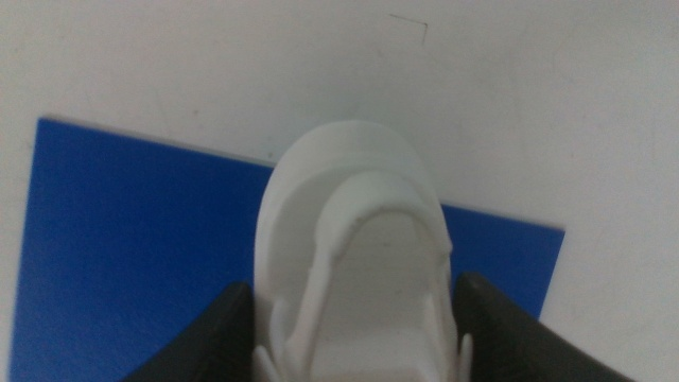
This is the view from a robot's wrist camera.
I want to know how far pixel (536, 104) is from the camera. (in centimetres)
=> 16.7 cm
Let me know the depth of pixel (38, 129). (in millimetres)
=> 156 mm
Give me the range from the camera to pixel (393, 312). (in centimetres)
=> 11.4 cm
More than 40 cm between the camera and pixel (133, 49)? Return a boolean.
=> False
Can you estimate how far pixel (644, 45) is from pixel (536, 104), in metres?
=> 0.043 m
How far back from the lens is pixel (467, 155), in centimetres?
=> 16.8 cm
